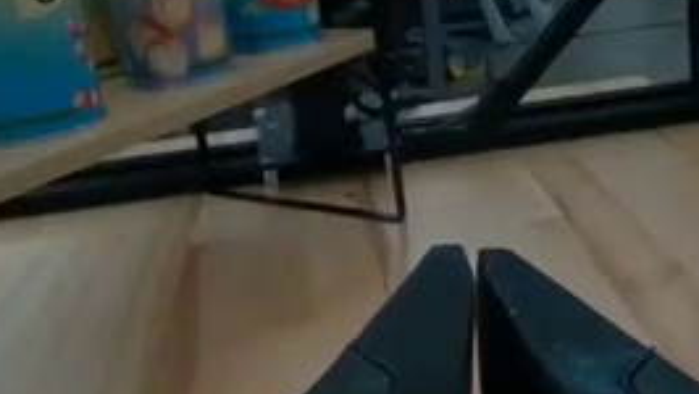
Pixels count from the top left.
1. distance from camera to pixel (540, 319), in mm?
83 millimetres
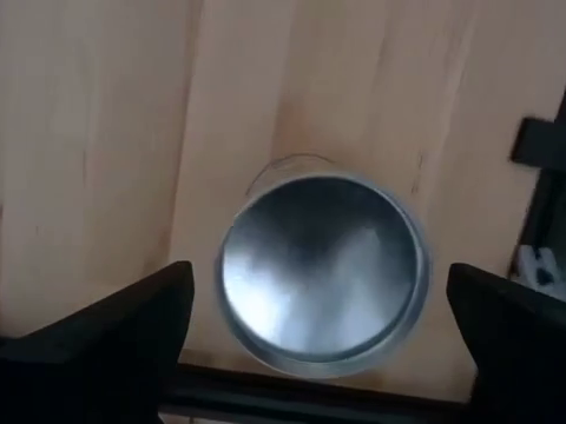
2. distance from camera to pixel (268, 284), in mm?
120 millimetres
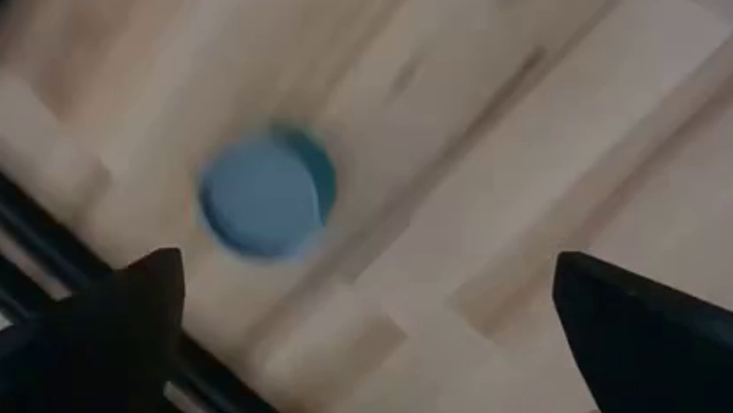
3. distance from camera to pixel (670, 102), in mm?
247 millimetres
